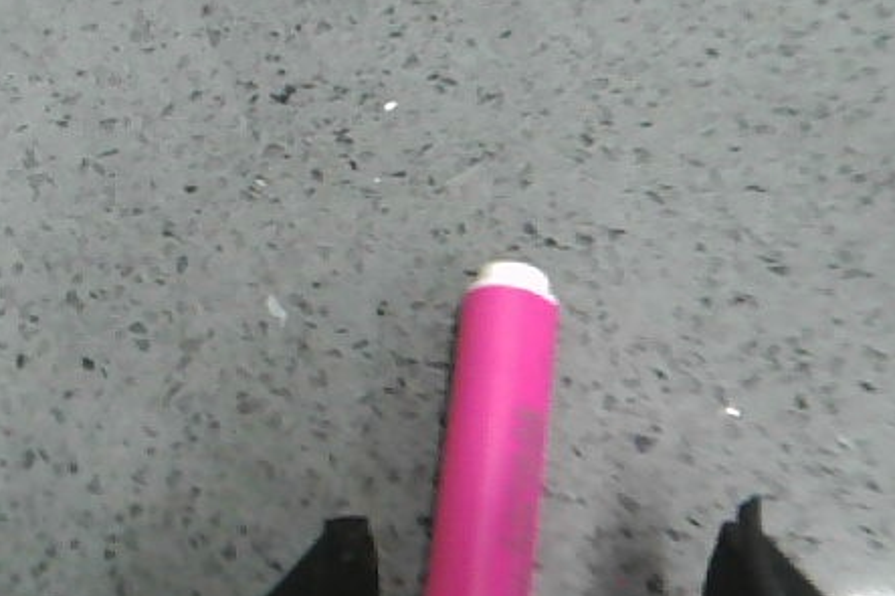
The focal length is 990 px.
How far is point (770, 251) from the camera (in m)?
0.170
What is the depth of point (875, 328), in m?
0.164
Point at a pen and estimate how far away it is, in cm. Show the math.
Pixel: (487, 530)
Edge pixels: (431, 544), (534, 553)
Apparent span = sqrt((534 - 431)^2 + (553 - 544)^2) = 103 px
Actual span ≈ 1.5 cm
Depth = focal length * actual span / apparent span = 990 * 1.5 / 103 = 14.4 cm
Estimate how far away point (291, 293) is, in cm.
17.2
